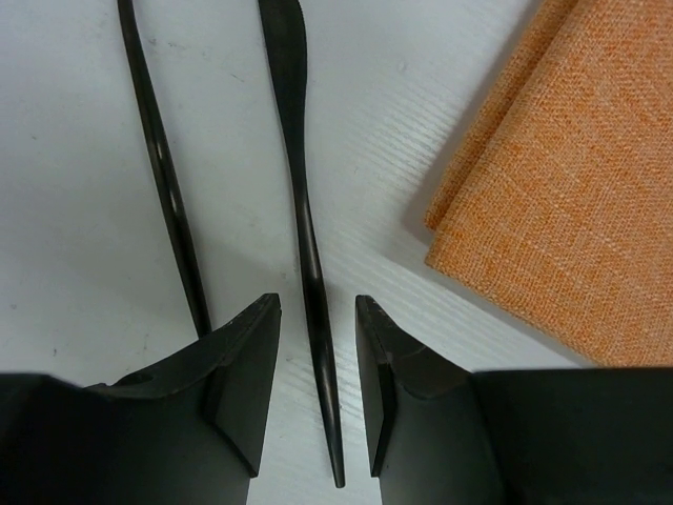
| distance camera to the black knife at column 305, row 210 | 15.6 centimetres |
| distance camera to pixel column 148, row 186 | 15.2 centimetres |
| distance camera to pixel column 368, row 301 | 13.3 centimetres |
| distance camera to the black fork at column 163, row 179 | 14.7 centimetres |
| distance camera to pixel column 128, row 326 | 16.1 centimetres |
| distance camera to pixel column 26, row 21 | 13.9 centimetres |
